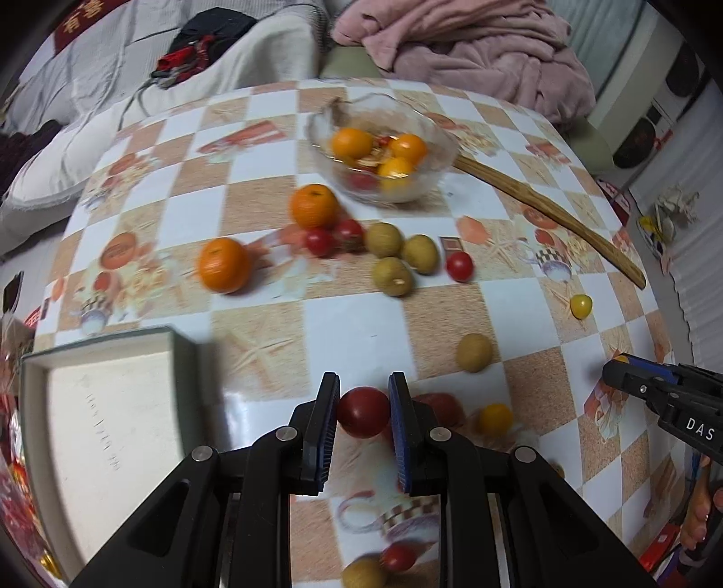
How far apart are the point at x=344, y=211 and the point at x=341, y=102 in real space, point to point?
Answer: 4.6 inches
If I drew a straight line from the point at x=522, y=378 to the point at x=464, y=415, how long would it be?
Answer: 2.2 inches
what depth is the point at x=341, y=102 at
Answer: 8.4 inches
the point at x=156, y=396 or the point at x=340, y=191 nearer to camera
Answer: The point at x=156, y=396
